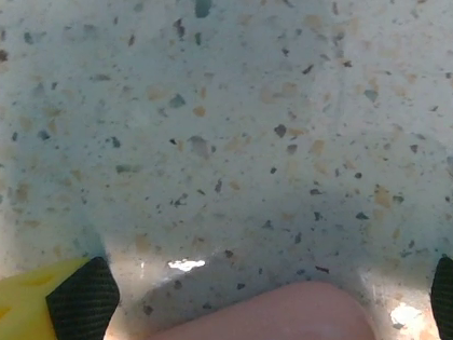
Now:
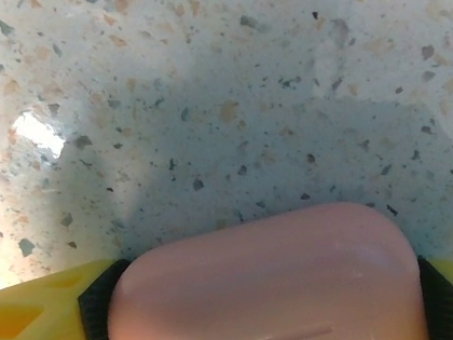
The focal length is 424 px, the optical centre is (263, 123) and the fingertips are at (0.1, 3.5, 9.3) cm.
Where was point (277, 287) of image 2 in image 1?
out of view
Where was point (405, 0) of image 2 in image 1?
[239, 99]
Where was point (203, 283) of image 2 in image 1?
out of view
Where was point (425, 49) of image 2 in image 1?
[277, 129]
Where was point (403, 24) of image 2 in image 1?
[248, 117]
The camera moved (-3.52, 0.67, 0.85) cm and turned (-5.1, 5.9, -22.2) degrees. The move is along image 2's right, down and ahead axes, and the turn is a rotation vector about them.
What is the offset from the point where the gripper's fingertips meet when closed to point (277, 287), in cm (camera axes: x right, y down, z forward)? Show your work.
Match in image 1: out of view, so can't triangulate
Estimated depth ≈ 7.4 cm
Right of the camera = (x - centre x) × depth / focal length = (277 - 263) × 7.4 / 424 = 0.2 cm
Down from the camera = (y - centre y) × depth / focal length = (287 - 123) × 7.4 / 424 = 2.9 cm
Offset = (right, down, depth) - fingertips = (0.2, 2.9, 7.4) - (0.1, 3.5, 9.3) = (0.1, -0.6, -1.9) cm
Between the fingers? maybe
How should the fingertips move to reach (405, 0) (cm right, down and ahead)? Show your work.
Match in image 1: (239, 99)
Lens distortion: small
Corrected for the turn = (239, 99) rotated by (5.1, -5.9, 22.2) degrees = (214, 45)
Parallax in x = 214 - 405 = -191 px
Pixels from centre = 214 - 263 = -49 px
Depth = (focal length × move right - pixels from centre × move ahead) / parallax = (424 × (-3.52) - (-49) × 0.85) / (-191) = (-1492.48 - (-41.65)) / (-191) = -1450.83 / (-191) = 7.6 cm
Right of the camera = (x - centre x) × depth / focal length = (405 - 263) × 7.6 / 424 = 2.5 cm
Down from the camera = (y - centre y) × depth / focal length = (0 - 123) × 7.6 / 424 = -2.2 cm
Offset = (right, down, depth) - fingertips = (2.5, -2.2, 7.6) - (0.1, 3.5, 9.3) = (2.4, -5.7, -1.7) cm
Between the fingers? no
